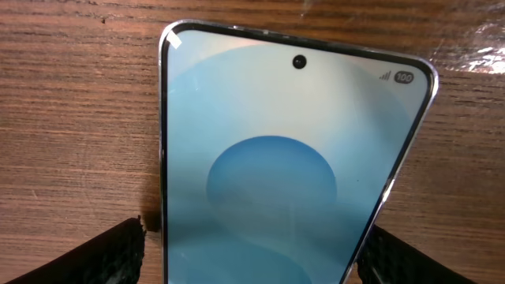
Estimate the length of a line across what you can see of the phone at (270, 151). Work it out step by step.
Physical span ≈ 7.6 cm
Edge pixels: (160, 151), (406, 151)
Span in the image = 406 - 160 = 246 px
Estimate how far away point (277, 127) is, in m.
0.073
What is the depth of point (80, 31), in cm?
7.0
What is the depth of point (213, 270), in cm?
9.9
